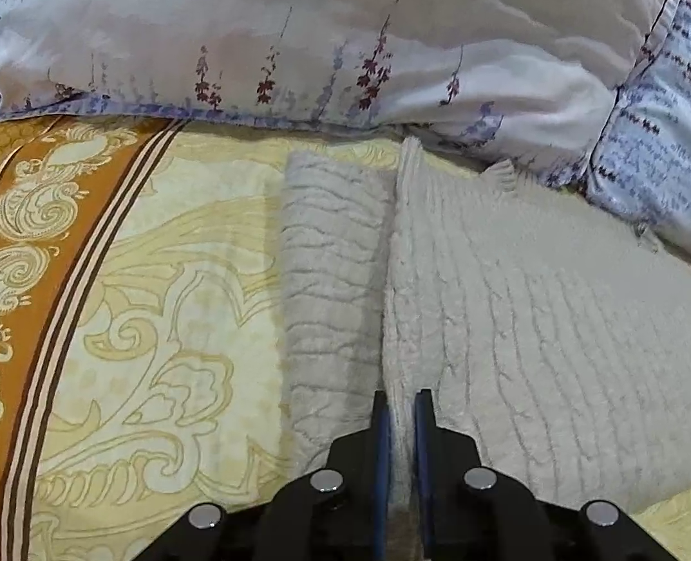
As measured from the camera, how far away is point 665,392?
152 mm

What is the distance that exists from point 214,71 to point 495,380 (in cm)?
21.4

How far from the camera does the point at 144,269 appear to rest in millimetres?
157

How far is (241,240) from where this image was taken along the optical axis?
18.0 centimetres

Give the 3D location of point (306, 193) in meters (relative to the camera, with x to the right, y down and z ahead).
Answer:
(-0.018, -0.040, 0.179)

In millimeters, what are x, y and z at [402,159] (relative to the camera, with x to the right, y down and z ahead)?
(32, -71, 221)

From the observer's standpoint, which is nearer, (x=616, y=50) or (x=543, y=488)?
(x=543, y=488)

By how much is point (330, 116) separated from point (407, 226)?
0.344ft

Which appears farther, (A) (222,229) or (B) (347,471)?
(A) (222,229)

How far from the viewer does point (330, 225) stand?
173 mm

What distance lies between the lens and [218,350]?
0.14 metres

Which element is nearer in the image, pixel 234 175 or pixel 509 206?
pixel 234 175

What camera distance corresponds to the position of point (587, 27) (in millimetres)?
208

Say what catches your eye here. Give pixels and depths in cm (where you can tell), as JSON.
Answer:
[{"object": "folded sleeve", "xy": [335, 286], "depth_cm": 15.6}, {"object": "yellow patterned bedspread", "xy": [148, 299], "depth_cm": 14.9}, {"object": "beige cable-knit sweater", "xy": [567, 338]}]

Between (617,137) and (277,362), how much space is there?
34.5 centimetres

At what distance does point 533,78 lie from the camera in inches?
8.99

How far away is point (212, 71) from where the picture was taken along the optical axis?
195 millimetres

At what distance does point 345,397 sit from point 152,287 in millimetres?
92
